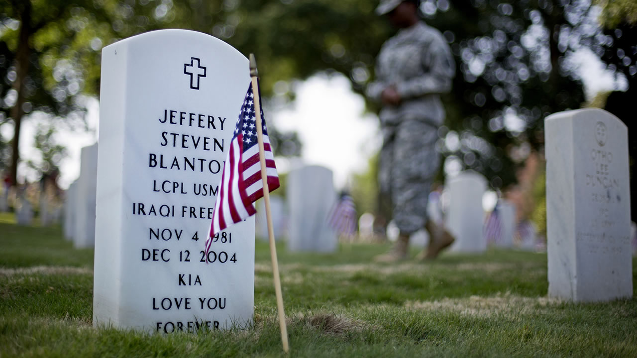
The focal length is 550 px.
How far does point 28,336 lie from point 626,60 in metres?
5.98

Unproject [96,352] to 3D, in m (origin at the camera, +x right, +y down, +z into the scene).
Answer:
(-0.92, 0.72, 2.29)

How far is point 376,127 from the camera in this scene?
24766 millimetres

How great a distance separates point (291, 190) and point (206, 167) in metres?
7.78

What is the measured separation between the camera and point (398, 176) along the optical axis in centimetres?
786

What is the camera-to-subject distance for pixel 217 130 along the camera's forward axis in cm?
312

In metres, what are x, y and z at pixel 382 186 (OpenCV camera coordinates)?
(1.07, 0.13, 9.23)

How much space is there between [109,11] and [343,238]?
38.4ft

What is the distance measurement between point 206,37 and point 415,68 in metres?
5.19

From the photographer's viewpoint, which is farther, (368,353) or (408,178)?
(408,178)

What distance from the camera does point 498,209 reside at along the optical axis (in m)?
15.1

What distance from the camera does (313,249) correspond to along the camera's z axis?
35.5ft

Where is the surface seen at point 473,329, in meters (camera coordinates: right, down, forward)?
(0.87, 0.85, 3.13)

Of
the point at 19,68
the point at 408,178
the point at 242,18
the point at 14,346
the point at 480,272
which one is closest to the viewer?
the point at 14,346

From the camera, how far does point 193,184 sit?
3.00 m

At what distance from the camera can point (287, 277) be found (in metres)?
5.24

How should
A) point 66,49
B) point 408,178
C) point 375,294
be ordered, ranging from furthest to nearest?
point 66,49, point 408,178, point 375,294

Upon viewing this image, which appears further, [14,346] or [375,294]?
[375,294]

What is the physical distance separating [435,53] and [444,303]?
15.0 feet

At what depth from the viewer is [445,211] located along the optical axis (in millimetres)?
20531

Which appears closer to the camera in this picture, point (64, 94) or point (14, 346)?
point (14, 346)

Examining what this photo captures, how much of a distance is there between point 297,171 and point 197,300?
25.6 feet

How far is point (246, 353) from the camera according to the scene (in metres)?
2.50
